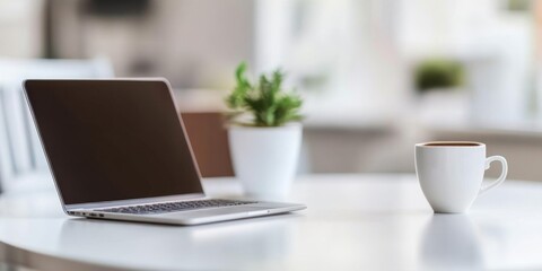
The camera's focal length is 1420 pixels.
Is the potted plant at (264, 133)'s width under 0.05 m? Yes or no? no
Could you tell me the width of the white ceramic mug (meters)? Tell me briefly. The white ceramic mug: about 0.11 m.
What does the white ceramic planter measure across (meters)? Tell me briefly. That'd be about 0.10 m.
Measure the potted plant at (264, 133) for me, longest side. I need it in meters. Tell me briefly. Around 0.19 m, longest side.
